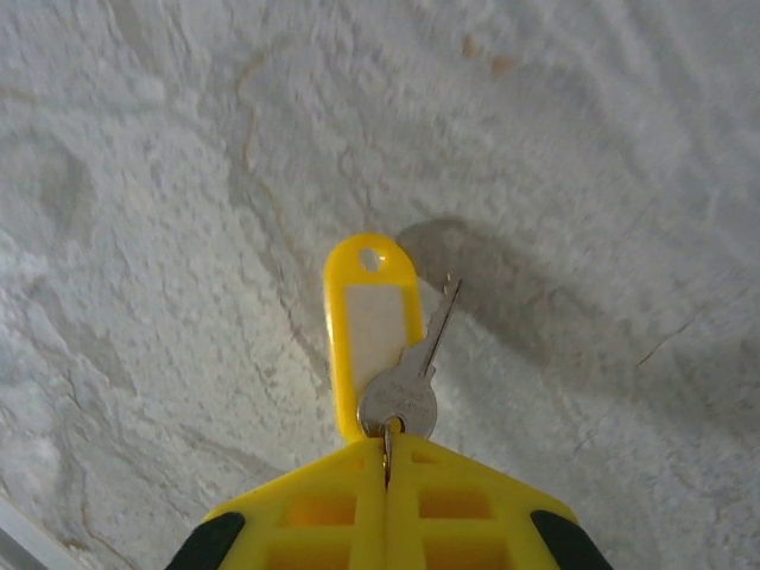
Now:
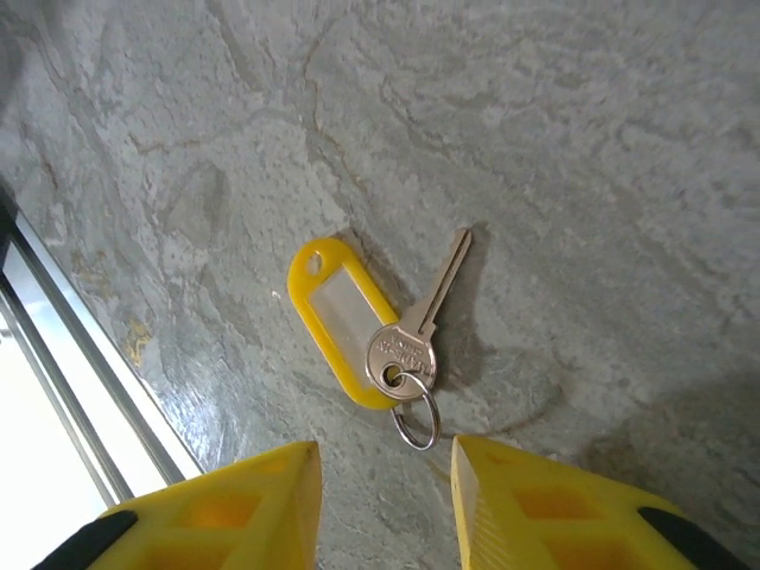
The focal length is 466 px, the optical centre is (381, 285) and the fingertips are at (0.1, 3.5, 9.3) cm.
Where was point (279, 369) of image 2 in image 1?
[161, 420]
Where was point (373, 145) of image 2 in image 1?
[320, 217]
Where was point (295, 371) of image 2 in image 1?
[183, 424]
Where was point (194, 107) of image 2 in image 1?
[23, 40]
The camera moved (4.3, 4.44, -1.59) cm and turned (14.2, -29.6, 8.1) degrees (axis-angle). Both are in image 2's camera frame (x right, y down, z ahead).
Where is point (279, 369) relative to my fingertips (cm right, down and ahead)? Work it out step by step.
Match in image 1: (161, 420)
Lens distortion: small
With the camera's turn undone = (161, 420) rotated by (-14.2, 29.6, -8.1) degrees = (437, 554)
Disparity in y = 554 - 369 = 185 px
Pixels from centre = 554 - 285 = 269 px
Depth = (focal length * move down - pixels from centre * move ahead) / disparity = (466 * 4.44 - 269 * (-1.59)) / 185 = (2069.04 - (-427.71)) / 185 = 2496.75 / 185 = 13.5 cm
Right of the camera = (x - centre x) * depth / focal length = (279 - 381) * 13.5 / 466 = -3.0 cm
Down from the camera = (y - centre y) * depth / focal length = (369 - 285) * 13.5 / 466 = 2.4 cm
Offset = (right, down, depth) - fingertips = (-3.0, 2.4, 13.5) - (0.1, 3.5, 9.3) = (-3.1, -1.1, 4.2) cm
Between the fingers? no
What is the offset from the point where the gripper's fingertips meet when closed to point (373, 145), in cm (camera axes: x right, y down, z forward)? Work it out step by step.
Match in image 1: (320, 217)
Lens distortion: small
With the camera's turn undone = (320, 217) rotated by (-14.2, 29.6, -8.1) degrees = (570, 326)
Disparity in x = 570 - 373 = 197 px
Pixels from centre = 570 - 381 = 189 px
Depth = (focal length * move right - pixels from centre * move ahead) / disparity = (466 * 4.3 - 189 * (-1.59)) / 197 = (2003.8 - (-300.51)) / 197 = 2304.31 / 197 = 11.7 cm
Right of the camera = (x - centre x) * depth / focal length = (373 - 381) * 11.7 / 466 = -0.2 cm
Down from the camera = (y - centre y) * depth / focal length = (145 - 285) * 11.7 / 466 = -3.5 cm
Offset = (right, down, depth) - fingertips = (-0.2, -3.5, 11.7) - (0.1, 3.5, 9.3) = (-0.3, -7.0, 2.4) cm
Between the fingers? no
